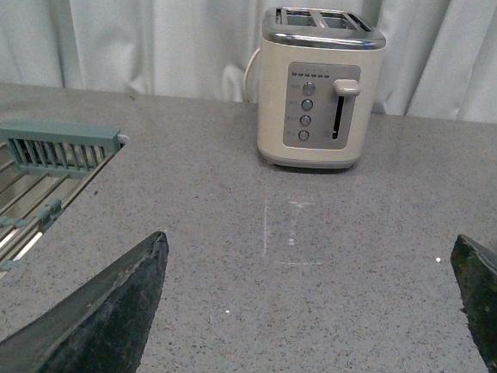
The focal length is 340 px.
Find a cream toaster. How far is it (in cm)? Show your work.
Location: (320, 55)
Edge pixels: (260, 84), (373, 93)
Span in pixels = √((373 - 260)² + (93 - 84)²) = 113 px
Actual span ≈ 14.3 cm
Distance from the camera = focal length · actual span / span in pixels = 340 · 14.3 / 113 = 43.0 cm
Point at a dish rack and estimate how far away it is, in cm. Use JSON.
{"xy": [50, 159], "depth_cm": 59.8}
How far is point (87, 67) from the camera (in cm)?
69.2
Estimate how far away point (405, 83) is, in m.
0.678
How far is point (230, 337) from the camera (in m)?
0.277
